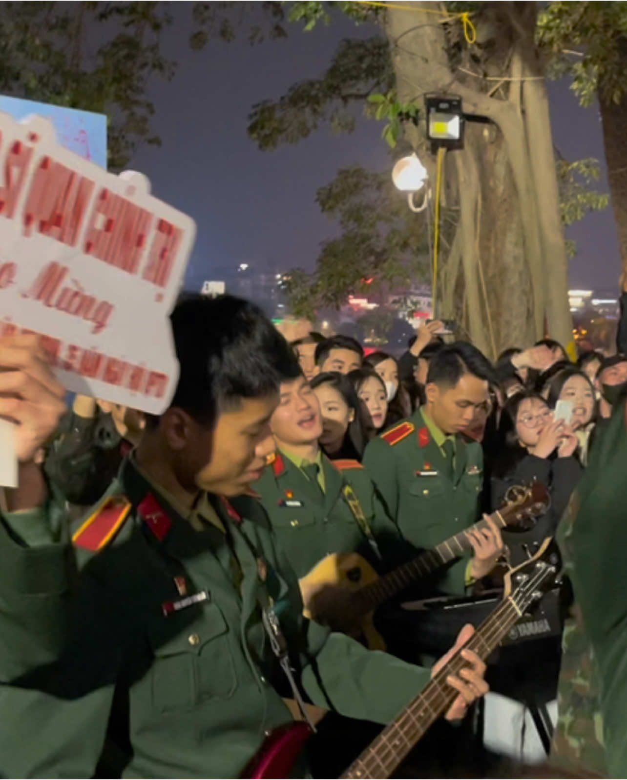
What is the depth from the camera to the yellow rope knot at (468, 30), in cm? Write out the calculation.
Edge pixels: (465, 11), (472, 44)
Actual span parallel to the image plane ≈ 30.7 cm
Span in pixels = √((472 − 465)² + (44 − 11)²) = 34 px
Focal length ≈ 900 px
Depth = focal length × actual span ÷ span in pixels = 900 × 30.7 ÷ 34 = 812.6 cm
